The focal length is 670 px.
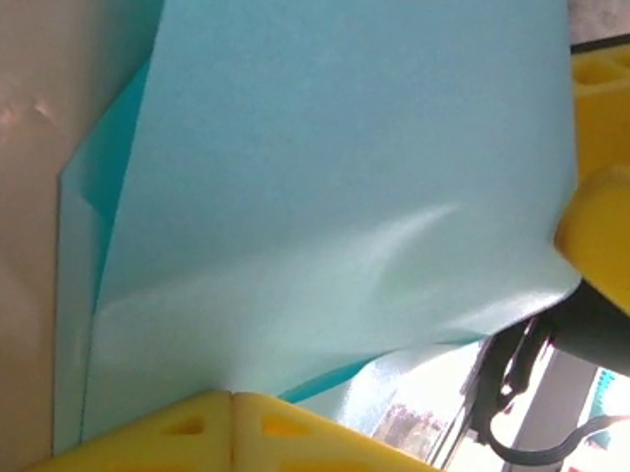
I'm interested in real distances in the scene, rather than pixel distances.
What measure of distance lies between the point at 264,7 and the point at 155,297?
33 millimetres

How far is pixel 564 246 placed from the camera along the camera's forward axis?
11.3 cm

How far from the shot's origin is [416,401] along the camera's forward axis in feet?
0.754

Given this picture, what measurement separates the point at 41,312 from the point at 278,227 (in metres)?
0.030

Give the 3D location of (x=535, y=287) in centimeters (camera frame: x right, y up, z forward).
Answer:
(4.0, -0.9, 13.1)

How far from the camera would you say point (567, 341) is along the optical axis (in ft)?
1.300

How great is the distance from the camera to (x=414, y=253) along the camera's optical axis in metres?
0.103

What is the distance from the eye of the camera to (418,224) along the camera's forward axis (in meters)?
0.097

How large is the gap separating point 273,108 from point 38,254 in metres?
0.028

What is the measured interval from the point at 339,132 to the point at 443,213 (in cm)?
2.7

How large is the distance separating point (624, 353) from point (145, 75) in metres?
0.376

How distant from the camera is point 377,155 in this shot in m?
0.084

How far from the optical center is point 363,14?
0.235ft

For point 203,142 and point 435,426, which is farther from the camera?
point 435,426

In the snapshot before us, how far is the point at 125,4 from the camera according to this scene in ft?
0.187

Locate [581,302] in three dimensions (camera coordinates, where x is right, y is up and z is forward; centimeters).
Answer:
(14.3, -3.5, 38.7)

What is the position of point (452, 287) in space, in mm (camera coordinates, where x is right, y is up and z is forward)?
(23, -8, 118)

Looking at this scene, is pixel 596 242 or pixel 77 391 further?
pixel 596 242

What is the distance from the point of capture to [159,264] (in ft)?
0.233

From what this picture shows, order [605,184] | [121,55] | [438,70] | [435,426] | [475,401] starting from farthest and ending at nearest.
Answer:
1. [475,401]
2. [435,426]
3. [605,184]
4. [438,70]
5. [121,55]

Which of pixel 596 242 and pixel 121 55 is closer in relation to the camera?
pixel 121 55

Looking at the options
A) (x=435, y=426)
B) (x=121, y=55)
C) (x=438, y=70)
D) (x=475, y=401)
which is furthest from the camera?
(x=475, y=401)
